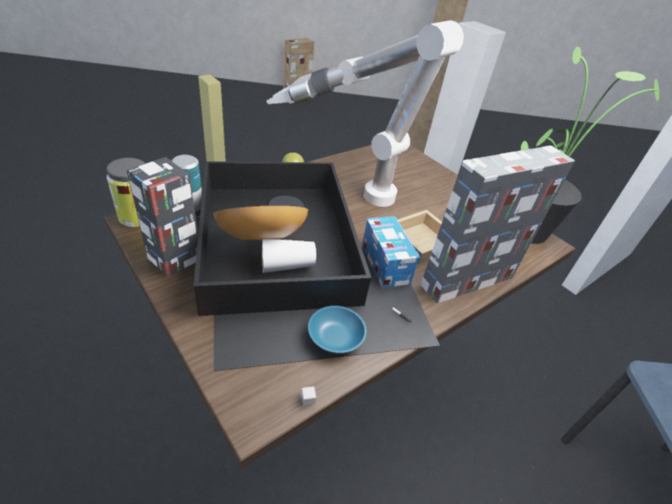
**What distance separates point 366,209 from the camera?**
105.0 cm.

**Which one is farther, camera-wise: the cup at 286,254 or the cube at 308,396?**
The cup.

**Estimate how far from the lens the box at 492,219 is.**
73.4 cm.

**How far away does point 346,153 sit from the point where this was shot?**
125.5 cm.

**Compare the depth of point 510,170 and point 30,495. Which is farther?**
Point 30,495.

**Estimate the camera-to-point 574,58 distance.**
81.7 cm.

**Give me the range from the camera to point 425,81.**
84.8 cm.

